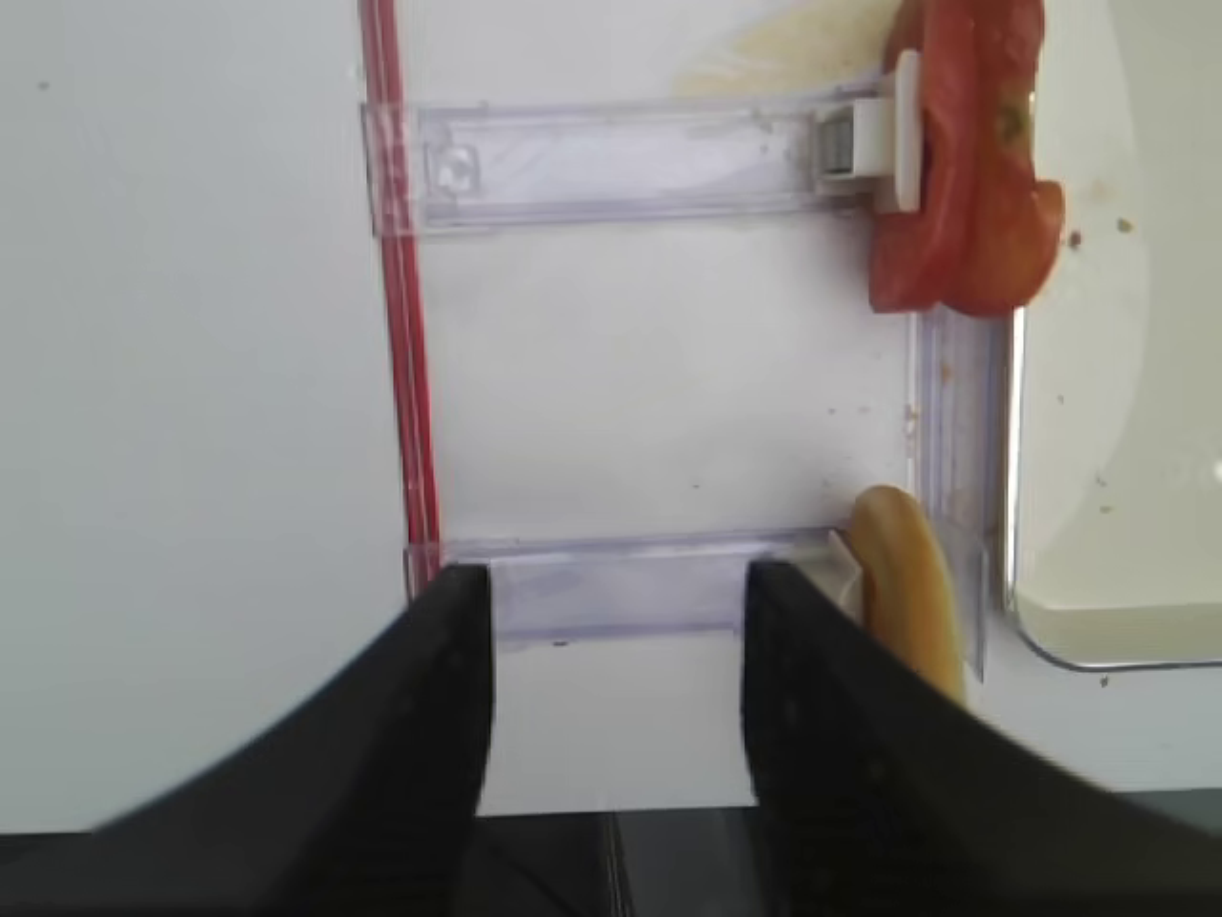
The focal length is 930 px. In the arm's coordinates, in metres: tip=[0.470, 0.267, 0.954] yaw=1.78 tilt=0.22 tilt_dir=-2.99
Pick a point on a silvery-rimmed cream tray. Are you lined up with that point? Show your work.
Silvery-rimmed cream tray: pixel (1127, 488)
Going straight down, the gripper lands at: (603, 411)
Offset right in the image ≈ 0.171 m
Offset up in the image ≈ -0.027 m
Image right, in the arm's axes = (cos(yaw), sin(yaw)) = (cos(1.78), sin(1.78)) = (-0.208, 0.978)
Image up, in the arm's axes = (-sin(yaw), cos(yaw)) = (-0.978, -0.208)
Move = offset right * image right + offset up * image up = 0.171 * (-0.208, 0.978) + (-0.027) * (-0.978, -0.208) = (-0.009, 0.173) m
Goal = tip + move = (0.470, 0.267) + (-0.009, 0.173) = (0.461, 0.440) m
Length of the move = sqrt((-0.009)^2 + 0.173^2) = 0.173 m
Lined up (within 0.02 m)? 0.173 >= 0.02, so no
